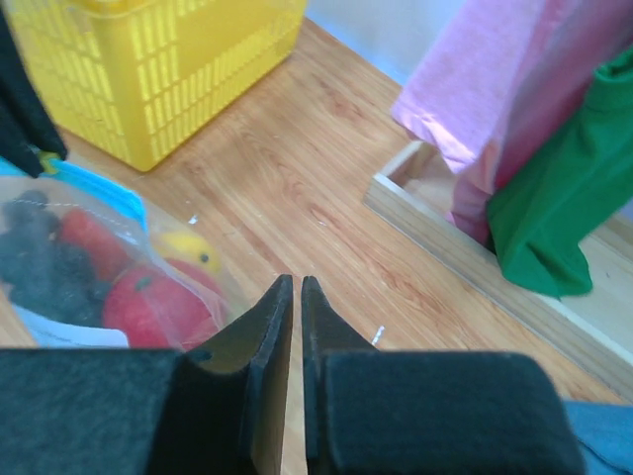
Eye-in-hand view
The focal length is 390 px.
If the gripper wants to line up with the bag near [102, 271], which way should it move laterally?
=> Left.
Down or up in the picture: which way must the bag near [102, 271] go to end up at the cloth near [577, 180]?
=> Up.
Would you say the cloth near [577, 180] is to the left of my fingertips? Return a boolean.
=> False
fingertips short of the cloth near [577, 180] after moving the gripper 3 inches forward? Return a boolean.
=> True
In the direction the gripper is pointing, would moving 1 inch take the fingertips beyond the bag near [102, 271]? Return a boolean.
=> False
